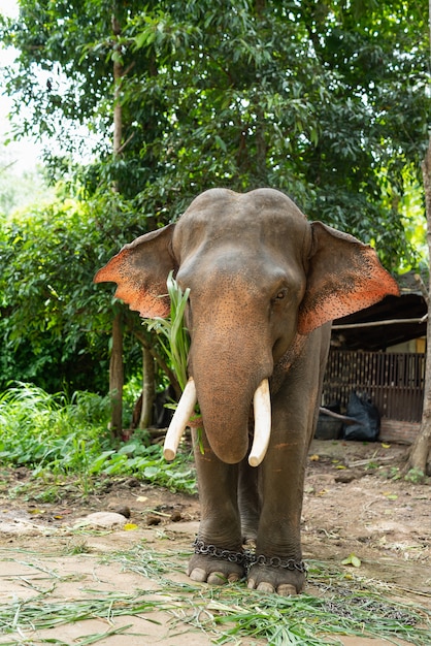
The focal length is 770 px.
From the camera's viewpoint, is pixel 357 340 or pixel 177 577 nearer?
pixel 177 577

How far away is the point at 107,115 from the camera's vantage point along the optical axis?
9578 millimetres

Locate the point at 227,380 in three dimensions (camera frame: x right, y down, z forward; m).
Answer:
(0.05, 0.23, 3.07)

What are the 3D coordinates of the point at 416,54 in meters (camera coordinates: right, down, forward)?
(2.55, -3.42, 9.81)

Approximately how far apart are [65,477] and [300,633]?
3.92 meters

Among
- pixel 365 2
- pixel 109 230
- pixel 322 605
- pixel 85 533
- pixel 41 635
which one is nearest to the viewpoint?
pixel 41 635

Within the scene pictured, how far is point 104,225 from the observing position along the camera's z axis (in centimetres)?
791

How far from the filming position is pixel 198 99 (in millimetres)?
8555

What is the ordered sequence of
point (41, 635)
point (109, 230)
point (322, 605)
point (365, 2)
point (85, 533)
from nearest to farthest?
point (41, 635)
point (322, 605)
point (85, 533)
point (109, 230)
point (365, 2)

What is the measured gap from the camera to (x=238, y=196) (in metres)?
3.75

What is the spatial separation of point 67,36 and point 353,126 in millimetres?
3414

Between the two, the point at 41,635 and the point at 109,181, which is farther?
the point at 109,181

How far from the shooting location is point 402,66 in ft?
32.6

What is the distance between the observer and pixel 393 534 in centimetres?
543

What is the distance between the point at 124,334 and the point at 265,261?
20.2ft

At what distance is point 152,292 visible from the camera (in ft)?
13.9

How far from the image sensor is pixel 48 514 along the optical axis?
5512 millimetres

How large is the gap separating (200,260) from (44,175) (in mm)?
7823

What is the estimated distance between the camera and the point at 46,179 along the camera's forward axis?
10602 millimetres

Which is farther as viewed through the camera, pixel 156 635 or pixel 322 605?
pixel 322 605

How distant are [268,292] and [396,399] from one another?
7.15m

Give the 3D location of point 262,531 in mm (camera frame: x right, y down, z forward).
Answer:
(227, 1012, 3732)

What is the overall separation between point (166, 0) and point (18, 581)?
6.73 meters
